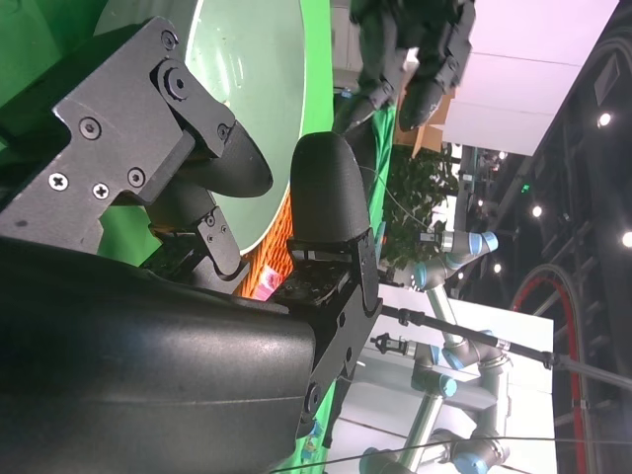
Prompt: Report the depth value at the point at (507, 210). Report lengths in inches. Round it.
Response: ~206 inches.

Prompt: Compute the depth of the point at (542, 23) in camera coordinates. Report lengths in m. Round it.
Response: ~2.07 meters.

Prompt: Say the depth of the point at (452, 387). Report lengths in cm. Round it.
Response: ~137 centimeters.

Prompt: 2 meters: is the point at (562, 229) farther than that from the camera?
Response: Yes.

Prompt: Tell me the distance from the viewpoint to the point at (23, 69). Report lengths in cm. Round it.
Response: ~18 centimeters.

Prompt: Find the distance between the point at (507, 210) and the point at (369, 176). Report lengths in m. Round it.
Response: ~4.71 meters.

